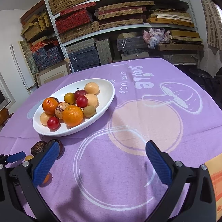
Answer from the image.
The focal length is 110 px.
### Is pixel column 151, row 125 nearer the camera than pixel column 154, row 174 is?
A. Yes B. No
B

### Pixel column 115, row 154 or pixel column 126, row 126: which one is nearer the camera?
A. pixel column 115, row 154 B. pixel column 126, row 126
A

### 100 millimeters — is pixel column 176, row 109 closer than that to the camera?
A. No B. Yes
A

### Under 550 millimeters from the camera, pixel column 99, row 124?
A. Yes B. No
A

